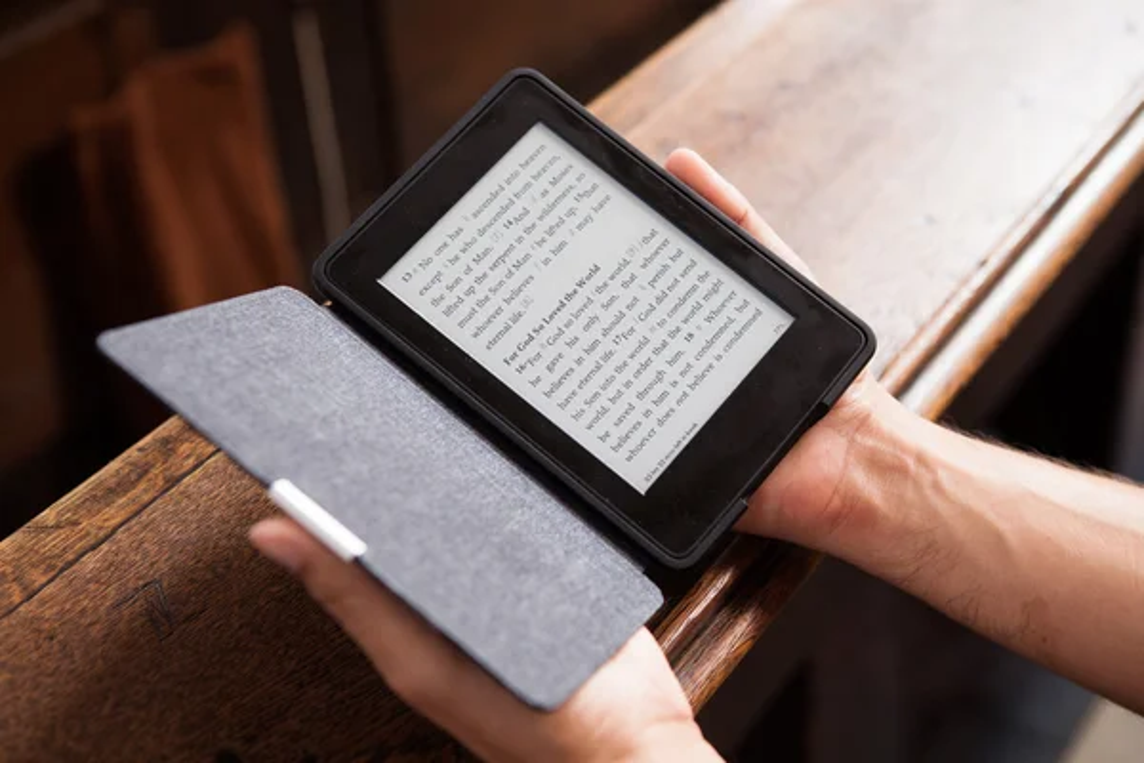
**Question:** Give your best guess for how wide the black tablet bezel at (735, 422) is.
**Answer:** 10.7 centimetres

**Question:** What is the length of the tablet screen at (588, 306) at its widest or tallest, whichever is longer?
**Answer:** 11.8 centimetres

**Question:** How wide must the gripper open to fit around the e-reader tablet at (597, 315)?
**Answer:** 10.7 centimetres

